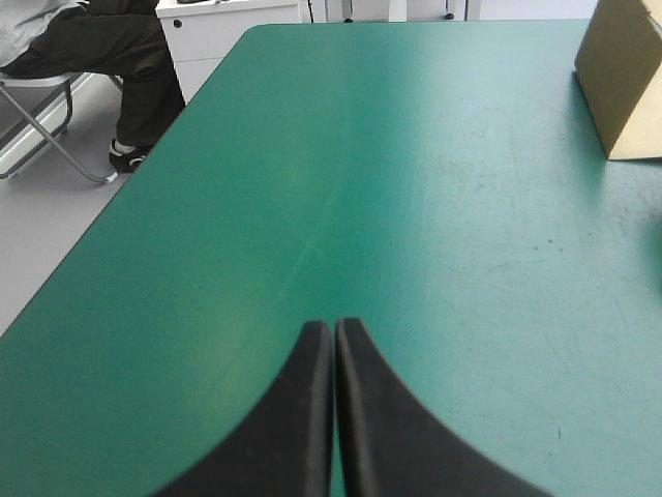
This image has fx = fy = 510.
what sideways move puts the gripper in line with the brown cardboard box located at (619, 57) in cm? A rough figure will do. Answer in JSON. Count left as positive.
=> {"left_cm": -24}
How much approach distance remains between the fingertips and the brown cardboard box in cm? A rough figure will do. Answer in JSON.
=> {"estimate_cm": 34}
